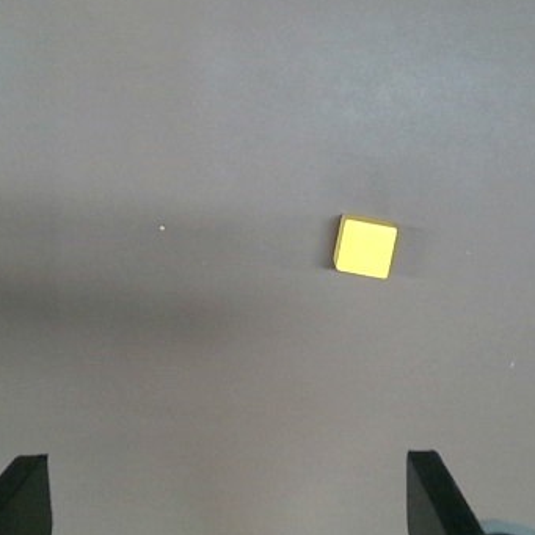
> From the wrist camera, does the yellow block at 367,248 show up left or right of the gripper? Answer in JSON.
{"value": "right"}
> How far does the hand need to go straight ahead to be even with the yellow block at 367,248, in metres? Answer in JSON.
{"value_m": 0.412}
